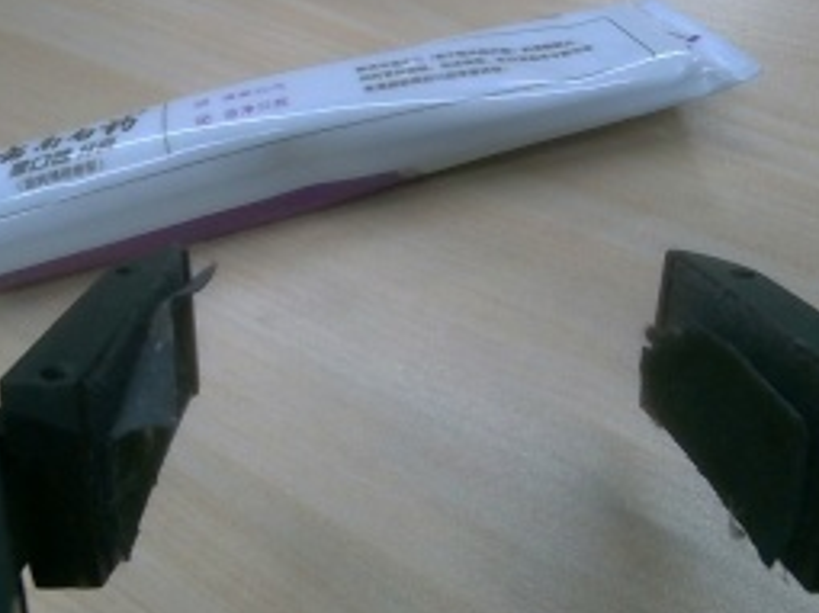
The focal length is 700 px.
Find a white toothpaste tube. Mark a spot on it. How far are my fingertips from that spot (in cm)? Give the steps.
Where the fingertips would meet: at (413, 297), depth ≈ 11.2 cm
White toothpaste tube: at (232, 155), depth ≈ 14.5 cm
Ahead = object depth - fingertip depth = 14.5 - 11.2 = 3.3 cm
Right of the fingertips ≈ -3.5 cm
Down from the fingertips ≈ -2.7 cm
Straight-line distance = √(ahead² + right² + down²) = √(3.3² + (-3.5)² + (-2.7)²) = 5.5 cm
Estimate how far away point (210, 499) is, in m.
0.134
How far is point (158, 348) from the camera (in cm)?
8.4
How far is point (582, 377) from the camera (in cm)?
13.5
